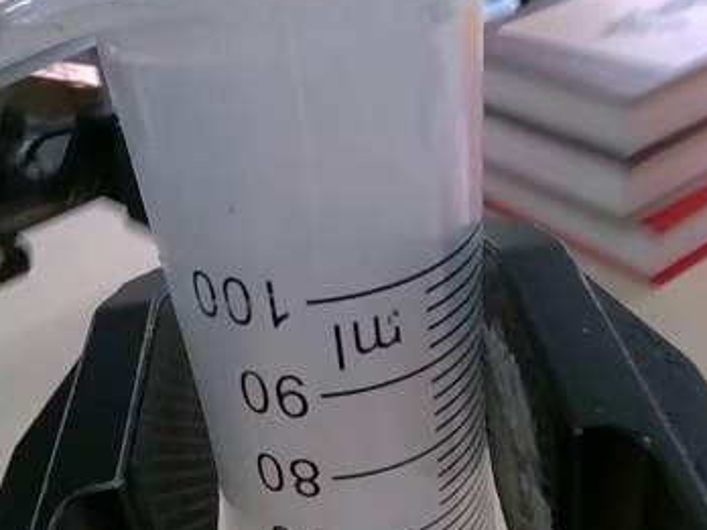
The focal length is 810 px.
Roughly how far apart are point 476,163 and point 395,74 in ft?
0.05

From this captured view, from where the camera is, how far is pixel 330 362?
7.4 centimetres

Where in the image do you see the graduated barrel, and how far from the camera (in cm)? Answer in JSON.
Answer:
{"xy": [328, 295], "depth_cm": 7.1}

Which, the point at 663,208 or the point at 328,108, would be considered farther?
the point at 663,208

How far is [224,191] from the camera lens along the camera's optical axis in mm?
68

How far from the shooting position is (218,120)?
6.6cm

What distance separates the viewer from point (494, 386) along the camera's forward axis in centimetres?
8.4

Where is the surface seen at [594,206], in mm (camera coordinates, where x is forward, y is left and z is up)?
(452, -130, 32)

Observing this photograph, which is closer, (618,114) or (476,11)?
(476,11)

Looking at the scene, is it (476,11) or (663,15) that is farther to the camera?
(663,15)

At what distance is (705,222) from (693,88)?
8.1cm

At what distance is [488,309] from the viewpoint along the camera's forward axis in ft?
0.28

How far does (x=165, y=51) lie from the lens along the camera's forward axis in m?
0.07

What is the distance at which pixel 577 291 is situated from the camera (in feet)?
0.25

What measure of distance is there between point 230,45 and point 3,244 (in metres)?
0.15

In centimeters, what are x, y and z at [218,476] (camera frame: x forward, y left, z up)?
(8.6, 1.5, -2.3)

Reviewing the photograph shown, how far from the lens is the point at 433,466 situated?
0.08 metres

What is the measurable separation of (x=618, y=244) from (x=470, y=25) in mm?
414
